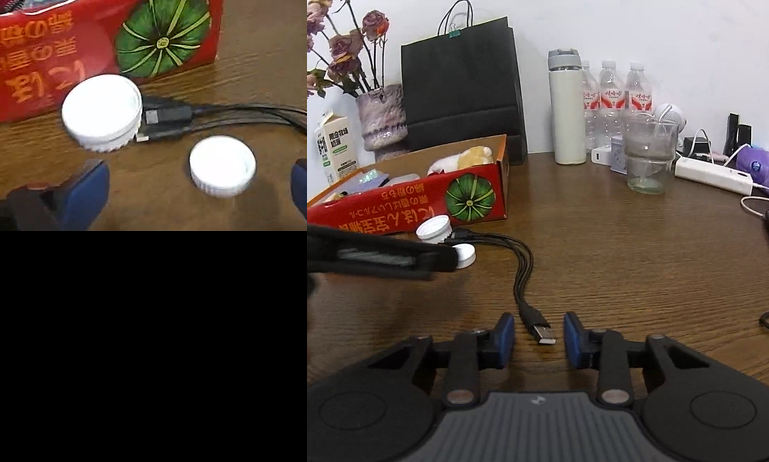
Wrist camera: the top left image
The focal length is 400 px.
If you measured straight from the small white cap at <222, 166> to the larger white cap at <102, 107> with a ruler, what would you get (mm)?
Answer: ~64mm
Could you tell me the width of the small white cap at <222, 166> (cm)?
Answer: ~3.1cm
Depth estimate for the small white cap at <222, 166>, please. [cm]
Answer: ~17.7cm
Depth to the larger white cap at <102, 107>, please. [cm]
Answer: ~19.1cm
